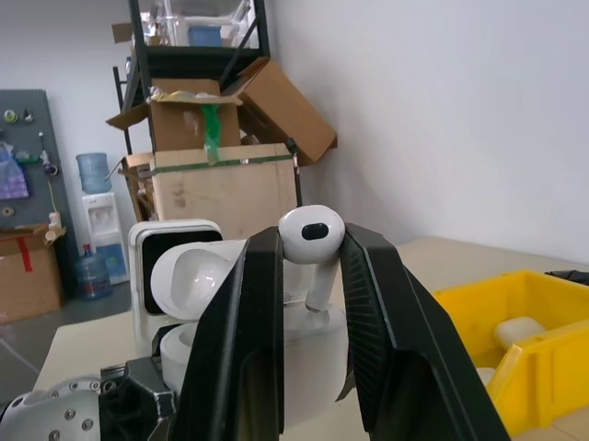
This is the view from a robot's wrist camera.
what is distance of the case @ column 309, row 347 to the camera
10.4 centimeters

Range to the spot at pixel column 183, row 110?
101.6 centimeters

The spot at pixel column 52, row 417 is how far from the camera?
21.1 centimeters

